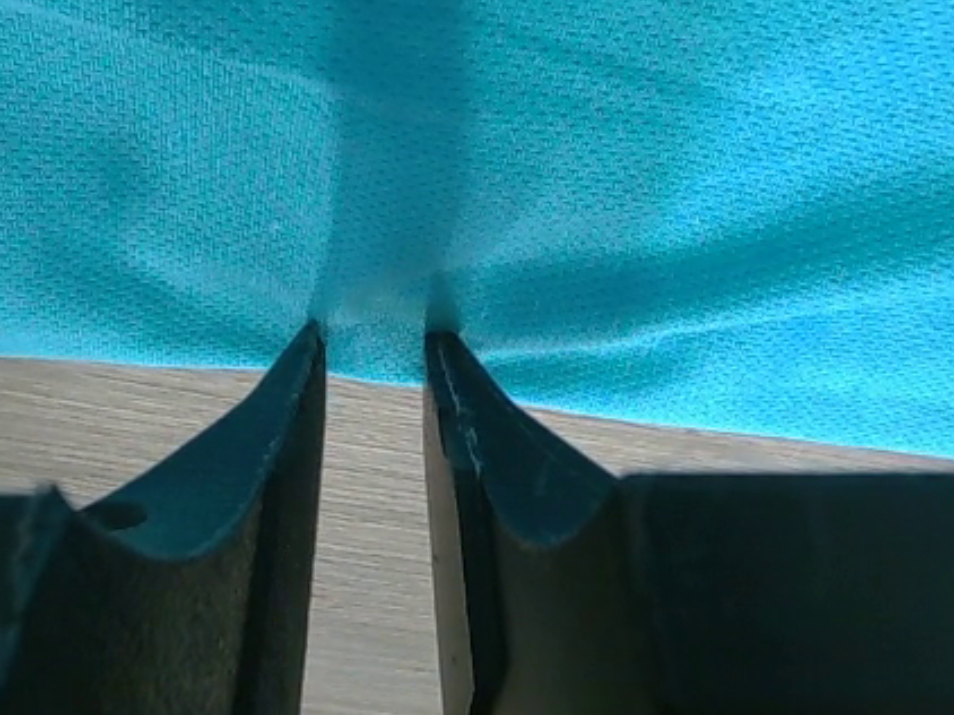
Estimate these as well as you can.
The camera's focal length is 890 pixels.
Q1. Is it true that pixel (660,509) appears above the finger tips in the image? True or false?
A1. false

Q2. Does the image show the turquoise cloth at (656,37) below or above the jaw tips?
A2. above

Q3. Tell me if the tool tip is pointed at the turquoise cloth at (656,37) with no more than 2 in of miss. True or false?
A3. false

